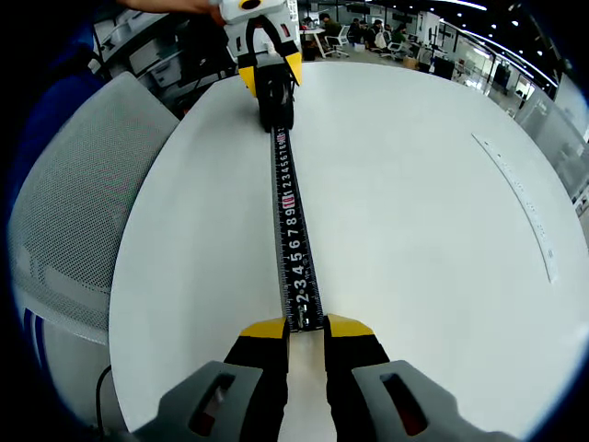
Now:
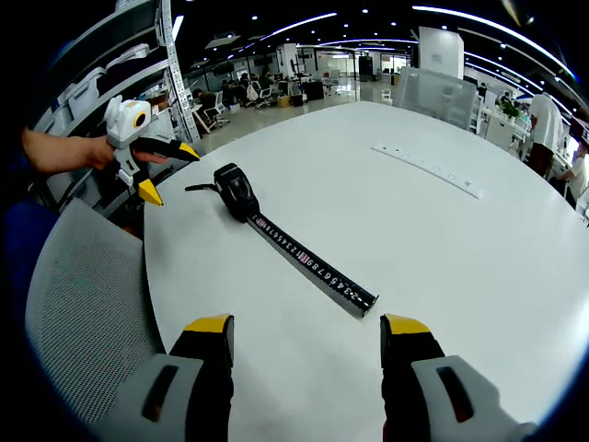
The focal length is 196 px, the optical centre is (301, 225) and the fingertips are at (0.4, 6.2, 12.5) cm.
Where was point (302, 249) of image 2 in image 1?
[295, 189]
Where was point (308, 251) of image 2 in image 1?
[298, 197]
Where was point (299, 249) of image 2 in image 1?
[293, 187]
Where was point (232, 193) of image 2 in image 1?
[271, 94]
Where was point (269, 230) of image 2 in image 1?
[281, 149]
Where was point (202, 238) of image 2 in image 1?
[225, 136]
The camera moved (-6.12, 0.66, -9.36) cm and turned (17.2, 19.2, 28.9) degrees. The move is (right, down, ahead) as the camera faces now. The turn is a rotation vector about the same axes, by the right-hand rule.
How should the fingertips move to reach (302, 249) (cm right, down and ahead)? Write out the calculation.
In image 1: (295, 189)
Lens distortion: small
With the camera's turn undone = (295, 189) rotated by (-17.2, -19.2, -28.9) degrees = (225, 271)
Shift in x = 225 − 302 = -77 px
Pixels from centre = 225 − 301 = -76 px
Depth = (focal length × move right − pixels from centre × move ahead) ÷ shift = (196 × (-6.12) − (-76) × (-9.36)) ÷ (-77) = (-1199.52 − 711.36) ÷ (-77) = -1910.88 ÷ (-77) = 24.8 cm
Right of the camera = (x − centre x) × depth ÷ focal length = (302 − 301) × 24.8 ÷ 196 = 0.1 cm
Down from the camera = (y − centre y) × depth ÷ focal length = (249 − 225) × 24.8 ÷ 196 = 3.0 cm
Offset = (right, down, depth) − fingertips = (0.1, 3.0, 24.8) − (0.4, 6.2, 12.5) = (-0.3, -3.2, 12.3) cm
Between the fingers? no
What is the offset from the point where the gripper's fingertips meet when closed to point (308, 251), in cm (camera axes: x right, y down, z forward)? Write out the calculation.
In image 1: (298, 197)
Lens distortion: small
With the camera's turn undone = (298, 197) rotated by (-17.2, -19.2, -28.9) degrees = (232, 277)
Shift in x = 232 − 308 = -76 px
Pixels from centre = 232 − 301 = -69 px
Depth = (focal length × move right − pixels from centre × move ahead) ÷ shift = (196 × (-6.12) − (-69) × (-9.36)) ÷ (-76) = (-1199.52 − 645.84) ÷ (-76) = -1845.36 ÷ (-76) = 24.3 cm
Right of the camera = (x − centre x) × depth ÷ focal length = (308 − 301) × 24.3 ÷ 196 = 0.9 cm
Down from the camera = (y − centre y) × depth ÷ focal length = (251 − 225) × 24.3 ÷ 196 = 3.2 cm
Offset = (right, down, depth) − fingertips = (0.9, 3.2, 24.3) − (0.4, 6.2, 12.5) = (0.5, -3.0, 11.8) cm
Between the fingers? no
